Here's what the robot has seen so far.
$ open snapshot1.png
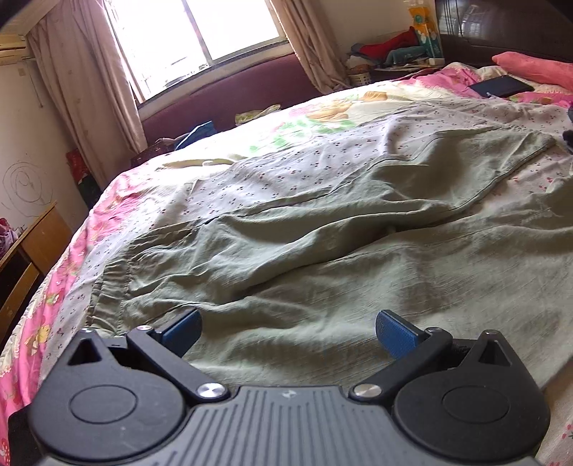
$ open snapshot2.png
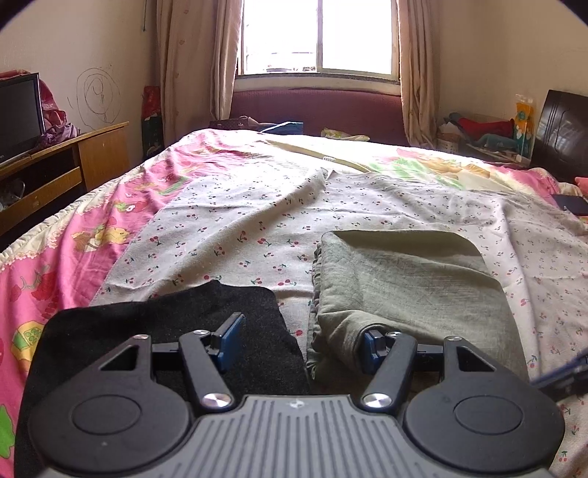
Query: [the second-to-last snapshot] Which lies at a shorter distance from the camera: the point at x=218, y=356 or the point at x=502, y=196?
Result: point at x=218, y=356
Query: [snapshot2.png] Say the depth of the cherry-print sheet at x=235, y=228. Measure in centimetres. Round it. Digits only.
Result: 34
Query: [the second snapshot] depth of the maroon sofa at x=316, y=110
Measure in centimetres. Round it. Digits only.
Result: 192
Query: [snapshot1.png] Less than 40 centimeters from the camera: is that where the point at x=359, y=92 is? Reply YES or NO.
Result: NO
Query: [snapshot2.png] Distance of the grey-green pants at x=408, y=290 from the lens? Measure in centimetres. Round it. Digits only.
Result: 22
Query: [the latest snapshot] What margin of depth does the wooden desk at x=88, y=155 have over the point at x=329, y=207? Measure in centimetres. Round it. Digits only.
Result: 40
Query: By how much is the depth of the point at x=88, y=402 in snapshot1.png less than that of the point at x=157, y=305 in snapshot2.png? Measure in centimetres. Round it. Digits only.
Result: 15
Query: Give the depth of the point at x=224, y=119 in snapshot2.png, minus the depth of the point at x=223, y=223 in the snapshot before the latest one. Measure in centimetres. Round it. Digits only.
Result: 150
